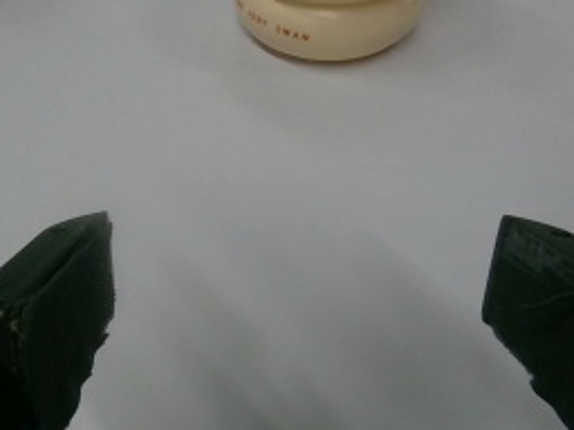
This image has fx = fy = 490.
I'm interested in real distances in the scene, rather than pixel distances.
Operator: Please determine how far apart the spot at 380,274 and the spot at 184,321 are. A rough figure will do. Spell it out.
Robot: Seventy-four millimetres
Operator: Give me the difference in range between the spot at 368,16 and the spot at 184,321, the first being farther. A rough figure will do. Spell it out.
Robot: Sixty-four millimetres
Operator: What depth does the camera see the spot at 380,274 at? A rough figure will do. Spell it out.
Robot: One hundred eighty-six millimetres
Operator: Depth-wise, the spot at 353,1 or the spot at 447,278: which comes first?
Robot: The spot at 447,278
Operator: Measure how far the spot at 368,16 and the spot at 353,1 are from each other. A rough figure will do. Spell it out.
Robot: Thirteen millimetres
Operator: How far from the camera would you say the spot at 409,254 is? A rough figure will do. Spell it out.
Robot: One hundred ninety-two millimetres
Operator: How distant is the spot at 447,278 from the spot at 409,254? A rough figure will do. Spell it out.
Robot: Sixteen millimetres
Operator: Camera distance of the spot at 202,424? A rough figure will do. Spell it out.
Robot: One hundred fifty-two millimetres
